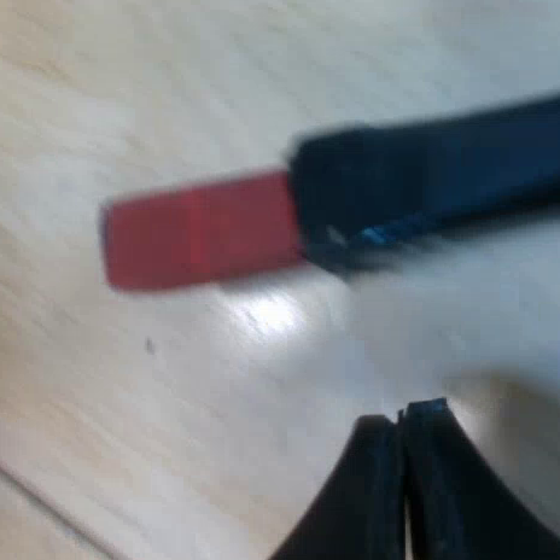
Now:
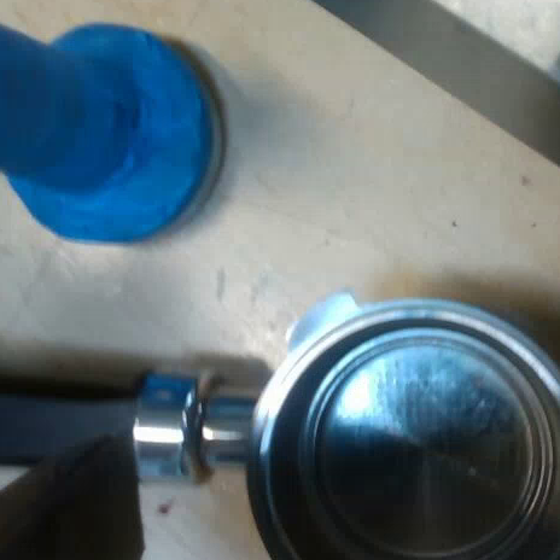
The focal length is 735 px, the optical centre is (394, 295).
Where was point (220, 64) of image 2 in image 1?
out of view
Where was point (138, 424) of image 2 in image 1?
out of view
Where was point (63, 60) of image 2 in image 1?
out of view
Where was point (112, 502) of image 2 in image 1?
on the gripper
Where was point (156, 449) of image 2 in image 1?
out of view
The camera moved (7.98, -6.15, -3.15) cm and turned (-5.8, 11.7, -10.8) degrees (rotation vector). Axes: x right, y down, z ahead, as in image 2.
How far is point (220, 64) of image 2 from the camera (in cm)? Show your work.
Match in image 1: out of view, so can't triangulate
Depth by eye ≈ 17.5 cm
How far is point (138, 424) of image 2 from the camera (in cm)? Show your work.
Match in image 1: out of view, so can't triangulate
Depth by eye ≈ 15.1 cm
